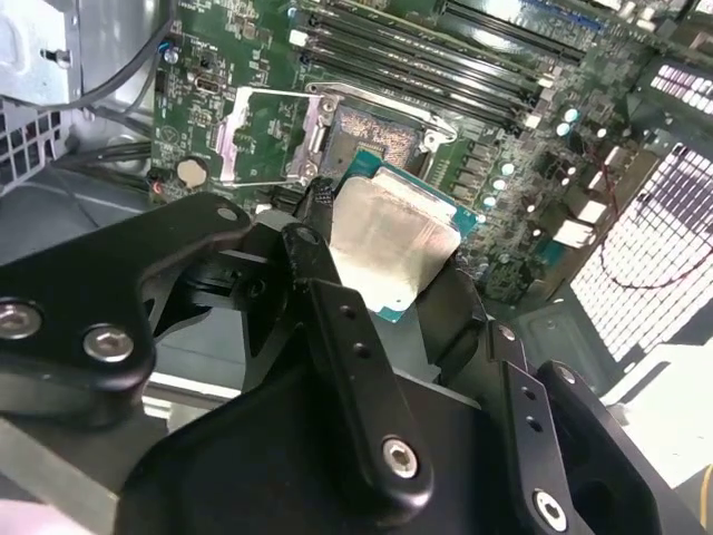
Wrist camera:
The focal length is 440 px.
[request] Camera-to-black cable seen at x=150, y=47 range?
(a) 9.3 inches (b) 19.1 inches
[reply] (a)
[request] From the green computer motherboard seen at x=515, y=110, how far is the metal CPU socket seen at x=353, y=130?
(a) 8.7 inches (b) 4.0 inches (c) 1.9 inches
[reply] (b)
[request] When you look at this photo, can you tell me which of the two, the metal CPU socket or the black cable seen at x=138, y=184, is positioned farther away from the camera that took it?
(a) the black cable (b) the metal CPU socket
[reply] (a)
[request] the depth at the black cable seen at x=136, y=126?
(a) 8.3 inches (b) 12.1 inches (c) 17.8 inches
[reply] (b)
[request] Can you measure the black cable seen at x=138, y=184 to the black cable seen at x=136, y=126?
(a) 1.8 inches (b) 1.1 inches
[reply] (a)
